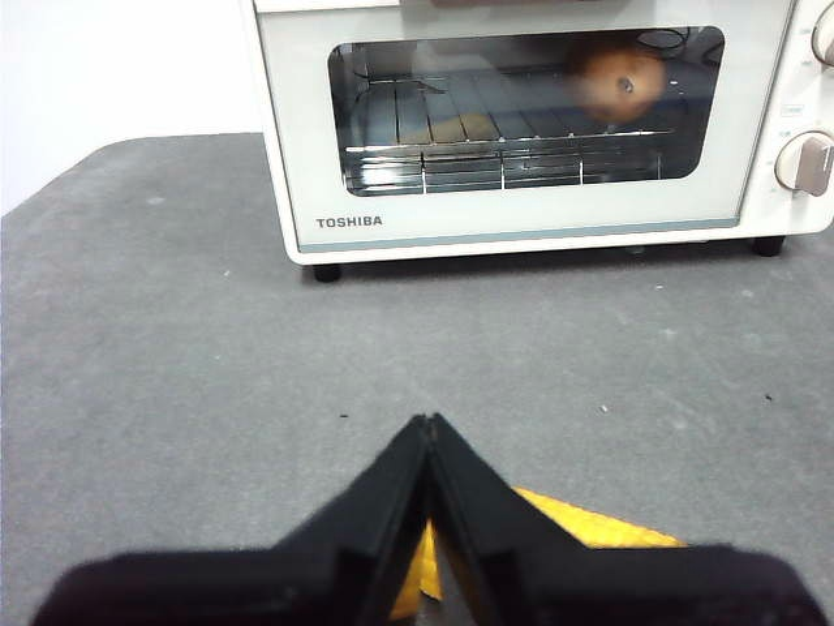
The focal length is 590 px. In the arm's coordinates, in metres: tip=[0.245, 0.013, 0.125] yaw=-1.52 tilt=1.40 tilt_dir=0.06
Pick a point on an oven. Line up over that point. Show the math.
Oven: at (661, 150)
Spot straight below the gripper: below the image
Error right in the image ≈ 0.142 m
Error up in the image ≈ 0.274 m
Image right, in the arm's axes = (cos(yaw), sin(yaw)) = (cos(-1.52), sin(-1.52)) = (0.051, -0.999)
Image up, in the arm's axes = (-sin(yaw), cos(yaw)) = (0.999, 0.051)
Move = error right × image right + error up × image up = 0.142 × (0.051, -0.999) + 0.274 × (0.999, 0.051) = (0.281, -0.128) m
Target = tip + move = (0.245, 0.013) + (0.281, -0.128) = (0.526, -0.115) m
Length of the move = √(0.281² + (-0.128)²) = 0.309 m
Lined up before moving (within 0.02 m)? 0.309 ≥ 0.02, so no
